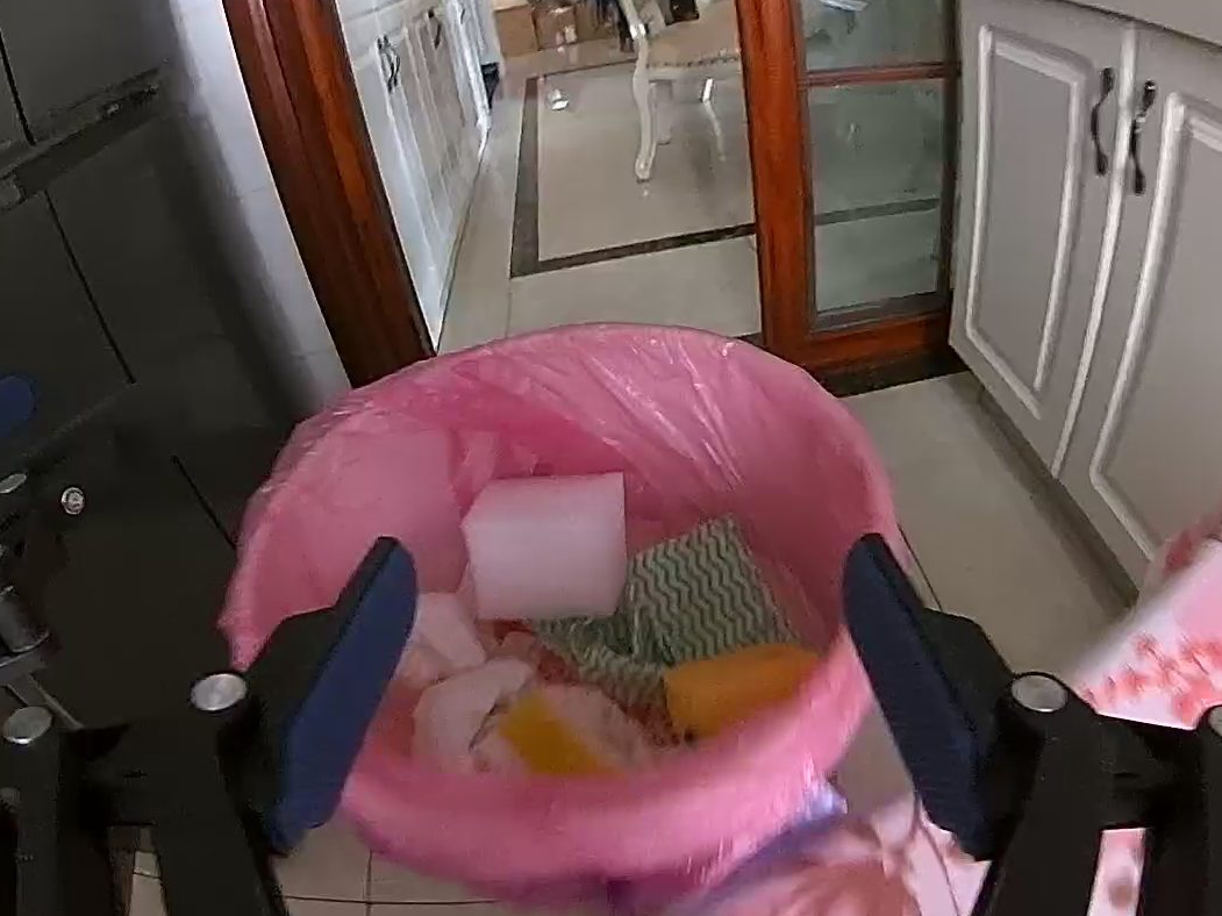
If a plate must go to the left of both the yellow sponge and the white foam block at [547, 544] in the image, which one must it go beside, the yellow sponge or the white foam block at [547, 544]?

the white foam block

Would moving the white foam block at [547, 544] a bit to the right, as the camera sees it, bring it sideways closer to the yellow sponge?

yes

